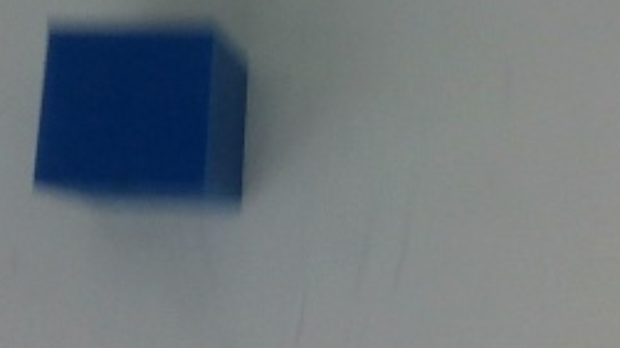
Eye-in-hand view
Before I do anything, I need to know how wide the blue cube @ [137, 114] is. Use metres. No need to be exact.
~0.06 m
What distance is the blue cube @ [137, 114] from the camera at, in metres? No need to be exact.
~0.31 m
